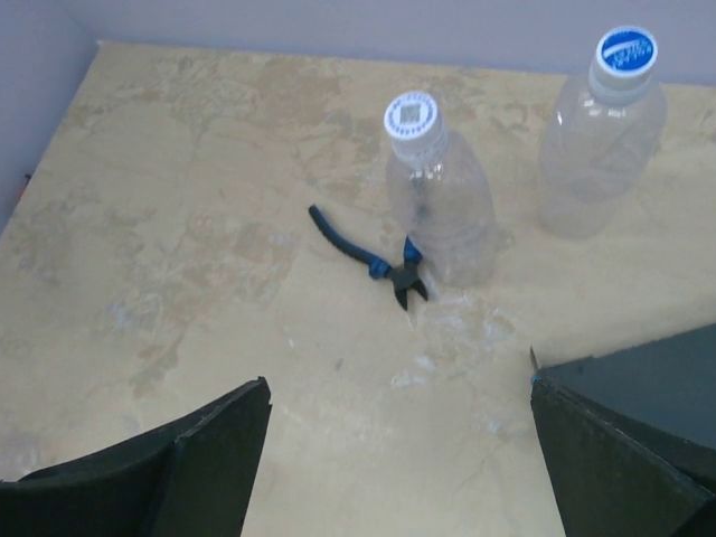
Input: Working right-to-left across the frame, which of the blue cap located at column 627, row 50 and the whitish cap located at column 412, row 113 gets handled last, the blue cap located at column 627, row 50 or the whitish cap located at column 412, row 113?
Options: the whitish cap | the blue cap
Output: the whitish cap
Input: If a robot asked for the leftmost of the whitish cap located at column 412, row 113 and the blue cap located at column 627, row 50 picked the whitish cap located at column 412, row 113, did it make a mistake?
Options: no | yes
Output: no
